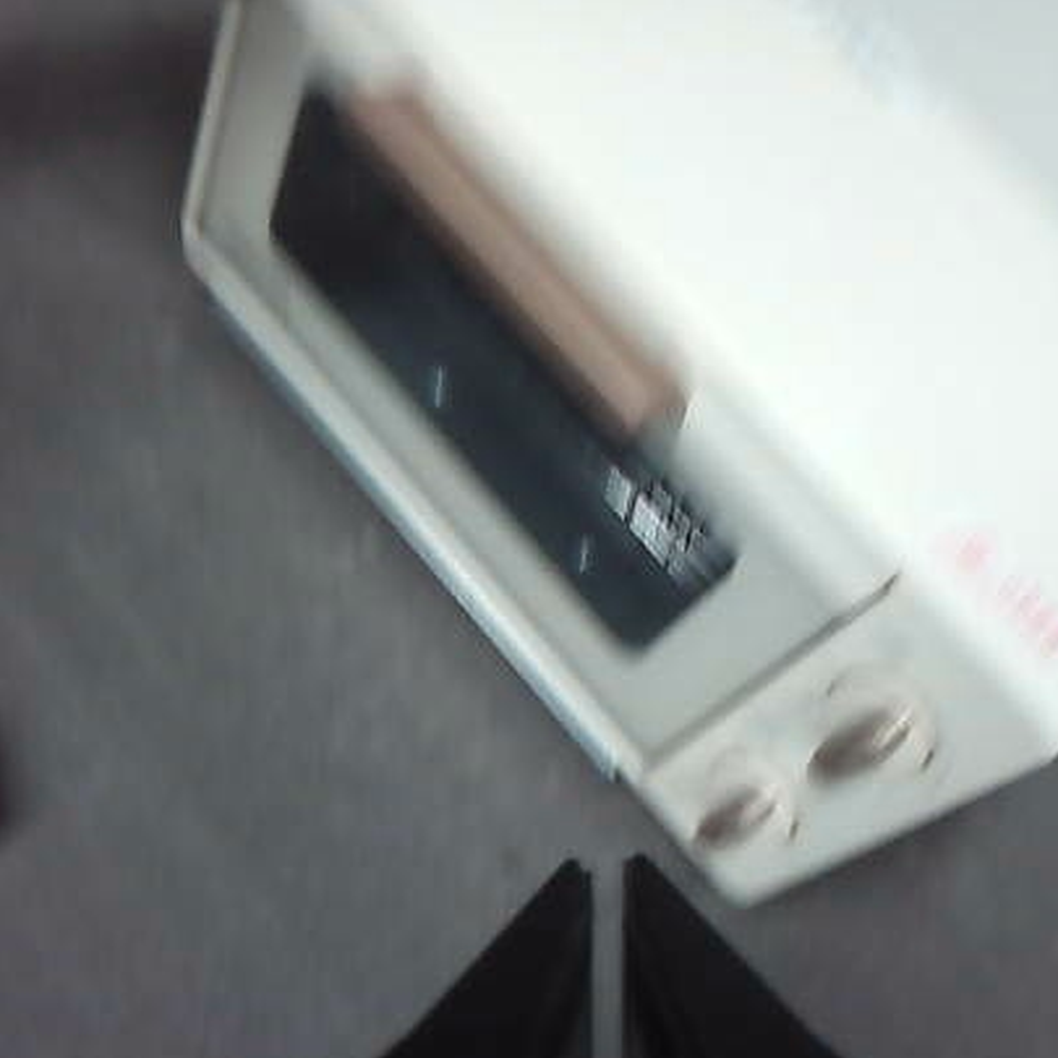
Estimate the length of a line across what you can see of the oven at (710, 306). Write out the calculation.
True size: about 26.6 cm
Endpoints: (434, 571), (933, 95)
Size in the image = sqrt((933 - 434)^2 + (571 - 95)^2) = 690 px
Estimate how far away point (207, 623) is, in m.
0.448
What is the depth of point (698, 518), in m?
0.368
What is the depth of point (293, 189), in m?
0.441
